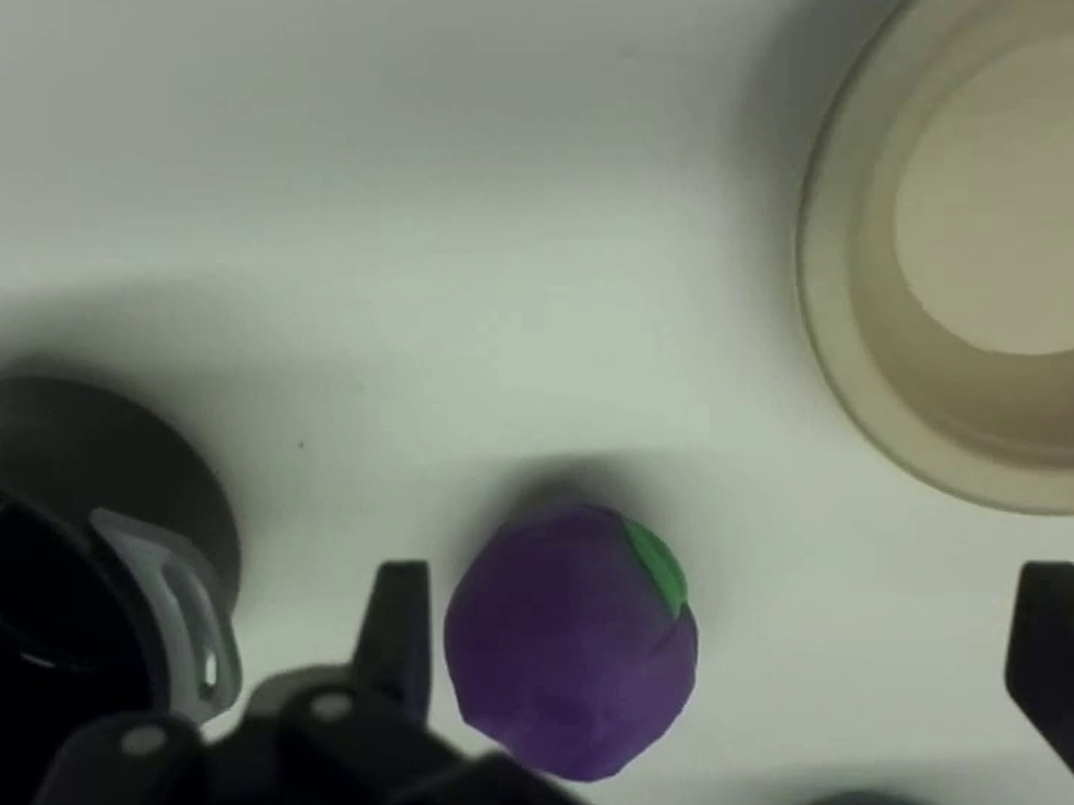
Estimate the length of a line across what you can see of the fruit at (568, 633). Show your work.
True span: about 7.1 cm
Endpoints: (469, 564), (681, 712)
Span in pixels = sqrt((681 - 469)^2 + (712 - 564)^2) = 259 px
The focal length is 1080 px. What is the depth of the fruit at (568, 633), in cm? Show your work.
Distance from the camera = focal length * true span / span in pixels = 1080 * 7.1 / 259 = 29.6 cm
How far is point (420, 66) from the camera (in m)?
0.29
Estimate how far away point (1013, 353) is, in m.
0.32
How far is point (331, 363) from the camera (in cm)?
32.4
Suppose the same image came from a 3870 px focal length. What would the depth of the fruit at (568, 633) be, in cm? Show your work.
Distance from the camera = focal length * true span / span in pixels = 3870 * 7.1 / 259 = 106.1 cm
